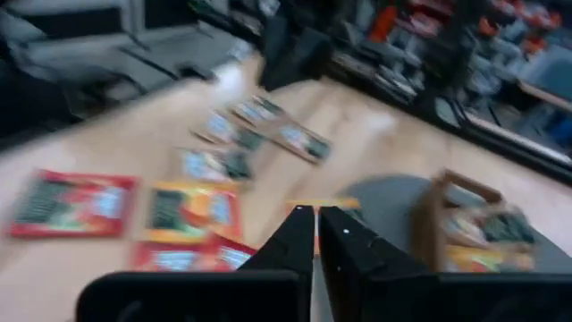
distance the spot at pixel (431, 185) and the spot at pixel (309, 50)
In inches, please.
That's roughly 7.8 in.
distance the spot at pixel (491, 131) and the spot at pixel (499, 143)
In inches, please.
That's roughly 2.2 in.
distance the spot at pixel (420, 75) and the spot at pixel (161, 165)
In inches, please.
That's roughly 20.3 in.
